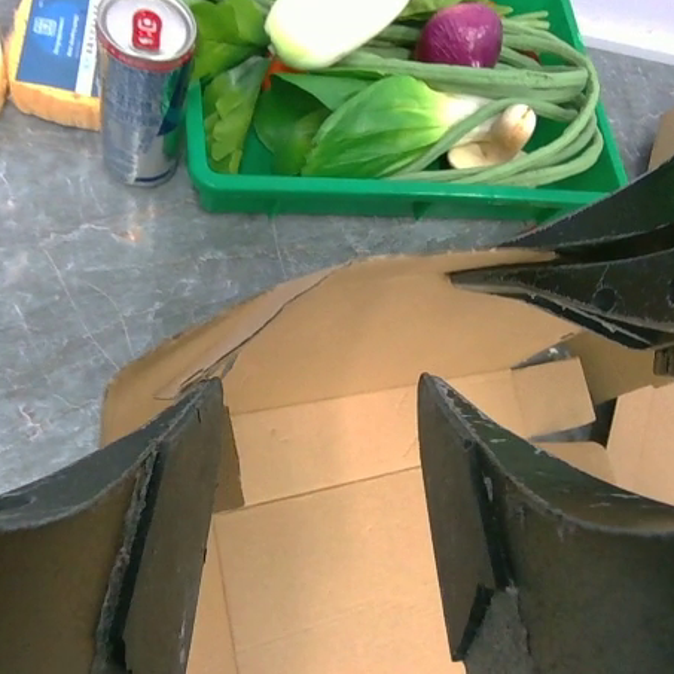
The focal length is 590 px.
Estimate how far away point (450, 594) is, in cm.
11.1
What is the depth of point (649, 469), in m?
0.479
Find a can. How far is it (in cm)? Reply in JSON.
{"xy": [145, 23], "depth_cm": 31.0}
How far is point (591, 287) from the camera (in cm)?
18.2
